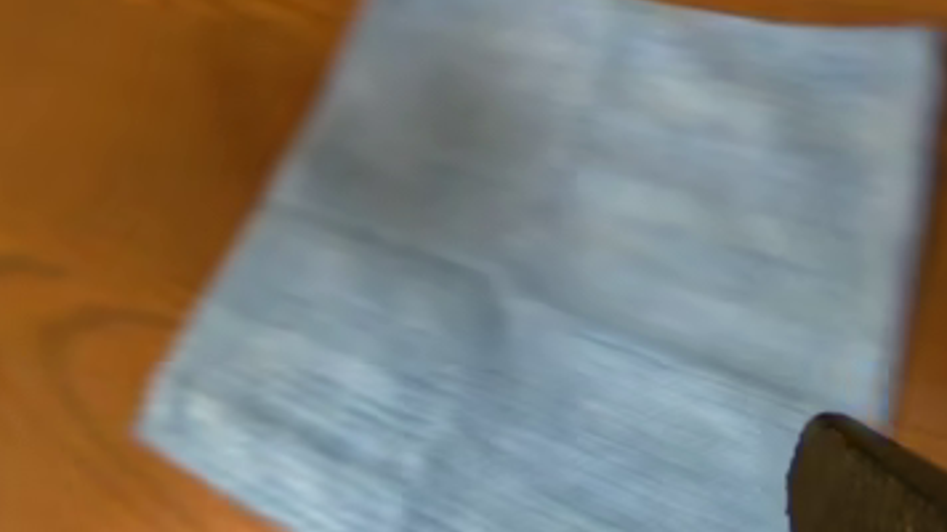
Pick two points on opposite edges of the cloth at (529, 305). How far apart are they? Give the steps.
Real span ≈ 30.1 cm
Edges: (228, 261), (894, 360)
Span in pixels = √((894 - 228)² + (360 - 261)²) = 673 px
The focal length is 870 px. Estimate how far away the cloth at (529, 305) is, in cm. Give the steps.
Depth = focal length · real span / span in pixels = 870 · 30.1 / 673 = 38.9 cm
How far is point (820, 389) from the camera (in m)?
0.328
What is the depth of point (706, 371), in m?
0.345
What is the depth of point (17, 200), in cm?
53.1
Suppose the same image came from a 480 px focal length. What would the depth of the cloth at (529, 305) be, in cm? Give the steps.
Depth = focal length · real span / span in pixels = 480 · 30.1 / 673 = 21.5 cm
